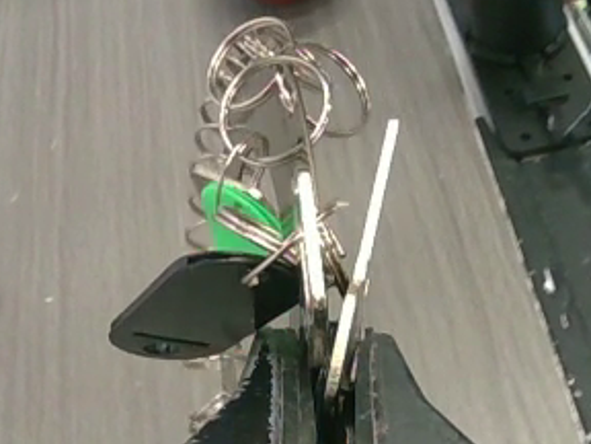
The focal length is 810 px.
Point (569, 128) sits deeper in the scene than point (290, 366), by 0.37 metres.
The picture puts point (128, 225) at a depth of 0.54 metres.
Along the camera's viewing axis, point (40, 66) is 0.65 metres out.
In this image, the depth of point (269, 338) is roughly 0.14 metres.
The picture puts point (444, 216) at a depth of 0.49 metres.
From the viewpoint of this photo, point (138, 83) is 0.61 metres away.
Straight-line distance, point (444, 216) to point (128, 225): 0.21 metres.
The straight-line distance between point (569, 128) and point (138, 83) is 0.31 metres.
